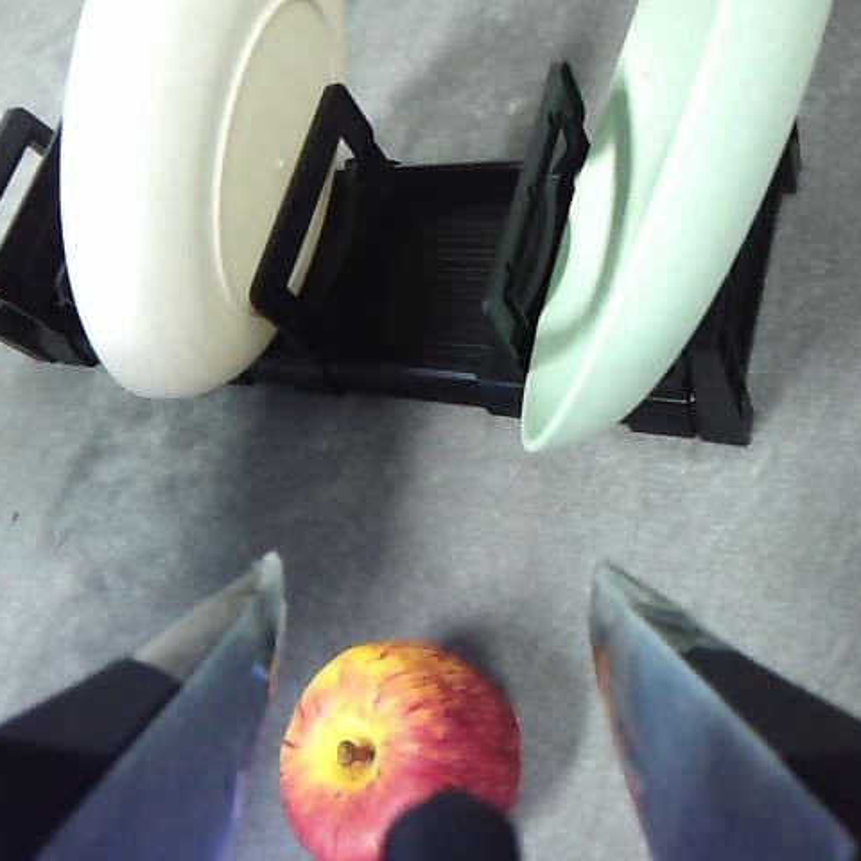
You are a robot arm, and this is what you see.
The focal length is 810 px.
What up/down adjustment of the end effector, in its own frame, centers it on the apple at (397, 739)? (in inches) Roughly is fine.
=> down: 4 inches
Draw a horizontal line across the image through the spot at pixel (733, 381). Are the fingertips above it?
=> no
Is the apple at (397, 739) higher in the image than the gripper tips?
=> no
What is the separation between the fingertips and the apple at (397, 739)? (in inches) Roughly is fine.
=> ~5 inches
